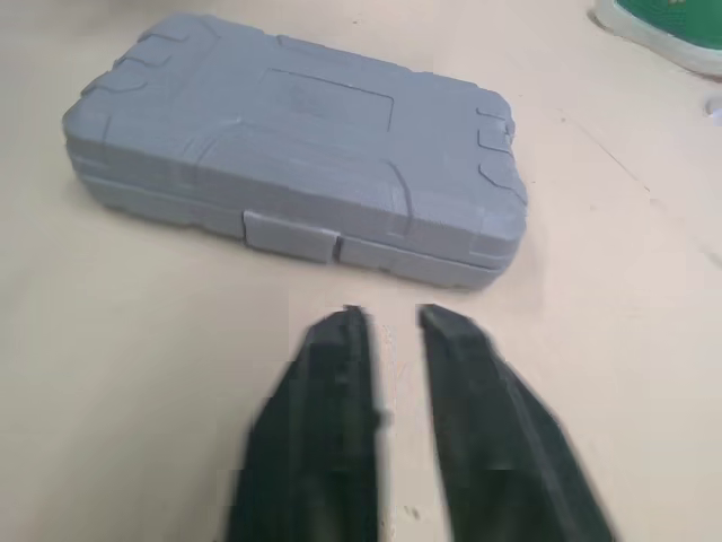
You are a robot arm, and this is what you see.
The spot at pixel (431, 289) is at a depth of 0.196 meters.
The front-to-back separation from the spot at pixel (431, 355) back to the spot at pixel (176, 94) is 0.097 meters.
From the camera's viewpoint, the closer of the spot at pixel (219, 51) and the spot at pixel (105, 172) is the spot at pixel (105, 172).
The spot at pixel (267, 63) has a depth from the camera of 0.208 meters.
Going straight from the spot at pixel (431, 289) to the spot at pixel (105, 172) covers 0.141 meters.
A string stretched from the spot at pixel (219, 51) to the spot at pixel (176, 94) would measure 0.043 meters.
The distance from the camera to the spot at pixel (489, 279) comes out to 0.188 meters.
